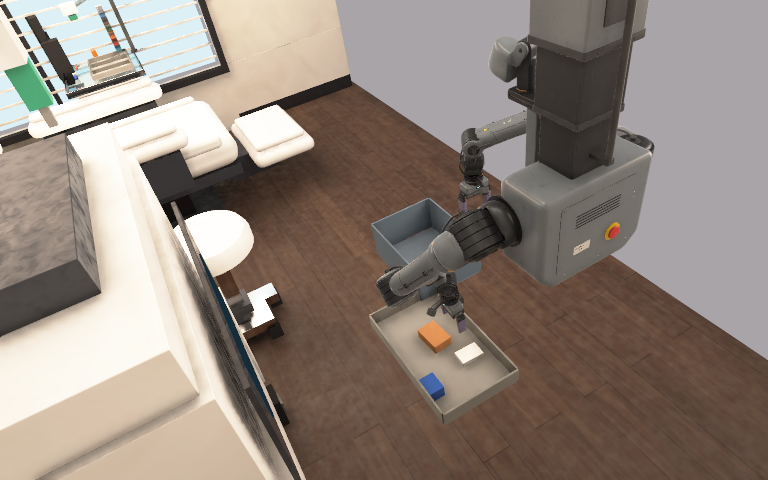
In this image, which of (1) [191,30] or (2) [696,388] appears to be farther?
(1) [191,30]

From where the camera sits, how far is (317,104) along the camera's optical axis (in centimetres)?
514.1

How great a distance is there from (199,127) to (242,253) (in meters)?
1.474

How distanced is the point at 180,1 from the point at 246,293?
9.329ft

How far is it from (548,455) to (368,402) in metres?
0.834

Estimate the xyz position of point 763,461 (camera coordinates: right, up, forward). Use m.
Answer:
(1.478, -0.863, 2.018)

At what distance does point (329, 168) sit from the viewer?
4.176 metres

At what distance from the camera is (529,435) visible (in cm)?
223.8

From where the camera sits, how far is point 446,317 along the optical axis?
2.074 metres

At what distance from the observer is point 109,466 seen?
2.596 feet

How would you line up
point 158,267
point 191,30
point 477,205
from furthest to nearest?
point 191,30
point 477,205
point 158,267

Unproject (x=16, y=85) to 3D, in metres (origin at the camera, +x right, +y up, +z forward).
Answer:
(-1.570, 0.660, 2.214)

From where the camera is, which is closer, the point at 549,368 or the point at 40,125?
the point at 549,368

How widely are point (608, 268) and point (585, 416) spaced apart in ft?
3.158

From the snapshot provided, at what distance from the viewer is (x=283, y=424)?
2.439m

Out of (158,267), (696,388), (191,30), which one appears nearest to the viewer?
(158,267)

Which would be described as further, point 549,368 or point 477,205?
point 477,205

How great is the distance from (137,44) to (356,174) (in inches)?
85.61

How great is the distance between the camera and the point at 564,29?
93.5cm

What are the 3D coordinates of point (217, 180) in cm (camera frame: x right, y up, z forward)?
(-113.9, 40.7, 354.5)

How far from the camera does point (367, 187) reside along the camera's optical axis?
388.5cm

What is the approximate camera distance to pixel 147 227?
1202mm

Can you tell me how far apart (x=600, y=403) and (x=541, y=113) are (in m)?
1.681
